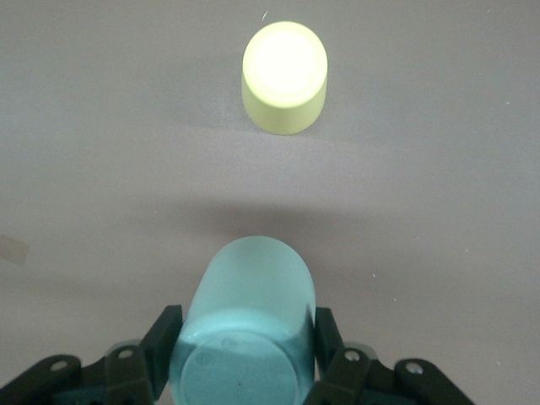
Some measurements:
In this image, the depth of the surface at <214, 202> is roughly 0.307 metres.
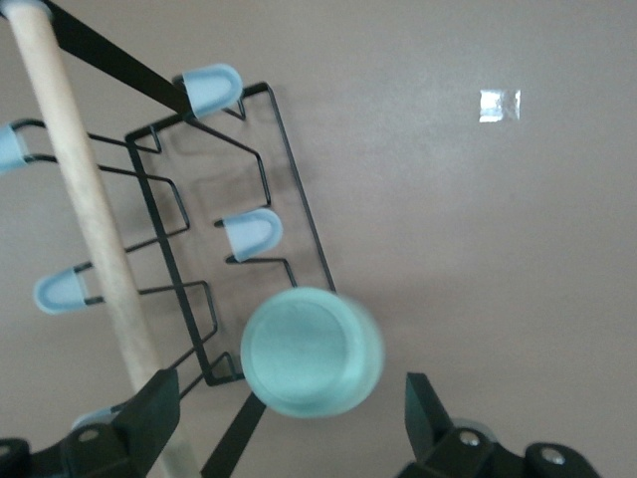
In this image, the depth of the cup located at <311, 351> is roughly 0.218 metres.
